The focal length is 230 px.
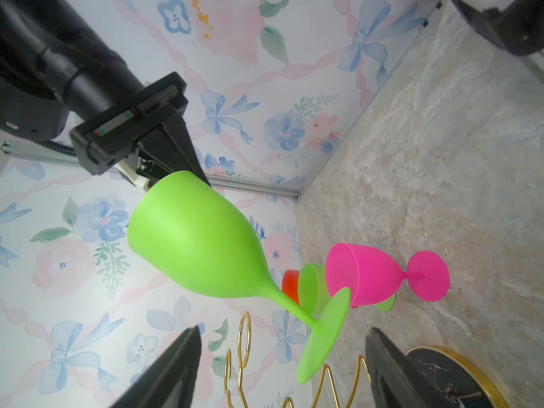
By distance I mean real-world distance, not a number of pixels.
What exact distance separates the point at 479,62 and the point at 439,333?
0.38 m

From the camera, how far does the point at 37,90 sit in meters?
0.21

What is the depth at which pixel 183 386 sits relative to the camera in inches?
3.15

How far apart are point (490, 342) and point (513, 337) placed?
2.7 cm

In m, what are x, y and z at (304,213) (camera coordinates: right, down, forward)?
(0.120, 0.033, 0.840)

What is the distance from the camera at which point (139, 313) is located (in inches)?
25.77

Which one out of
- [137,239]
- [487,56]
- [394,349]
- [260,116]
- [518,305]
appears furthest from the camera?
[260,116]

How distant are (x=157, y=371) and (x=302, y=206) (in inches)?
31.49

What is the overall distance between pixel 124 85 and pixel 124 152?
0.05 m

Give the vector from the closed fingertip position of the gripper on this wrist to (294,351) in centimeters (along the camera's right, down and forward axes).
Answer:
(6.6, 38.3, 61.4)

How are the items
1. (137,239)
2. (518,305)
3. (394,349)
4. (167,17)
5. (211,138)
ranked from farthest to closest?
(211,138) → (167,17) → (518,305) → (137,239) → (394,349)

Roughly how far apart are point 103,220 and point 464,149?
36.08 inches

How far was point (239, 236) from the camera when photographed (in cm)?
17.8

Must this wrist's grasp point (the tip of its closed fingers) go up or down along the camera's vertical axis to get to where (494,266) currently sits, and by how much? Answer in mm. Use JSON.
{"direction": "down", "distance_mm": 22}

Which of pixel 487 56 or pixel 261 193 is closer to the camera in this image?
pixel 487 56

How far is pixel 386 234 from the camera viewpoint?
17.71 inches

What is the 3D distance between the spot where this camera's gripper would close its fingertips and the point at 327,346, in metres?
0.07

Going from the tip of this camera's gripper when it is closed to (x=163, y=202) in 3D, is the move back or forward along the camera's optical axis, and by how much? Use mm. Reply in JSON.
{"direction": "forward", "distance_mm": 76}

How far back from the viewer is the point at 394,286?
0.30 m

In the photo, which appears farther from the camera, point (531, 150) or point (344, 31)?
point (344, 31)

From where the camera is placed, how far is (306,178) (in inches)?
35.75

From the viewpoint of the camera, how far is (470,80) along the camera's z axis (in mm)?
328

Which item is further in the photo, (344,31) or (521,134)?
(344,31)

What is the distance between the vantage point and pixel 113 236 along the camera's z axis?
0.73m

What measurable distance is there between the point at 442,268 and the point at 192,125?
2.228 ft

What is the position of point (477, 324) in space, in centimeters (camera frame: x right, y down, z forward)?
(27.0, 14.8, 28.4)

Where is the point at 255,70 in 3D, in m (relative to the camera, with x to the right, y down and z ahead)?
(-0.039, -0.296, 0.550)
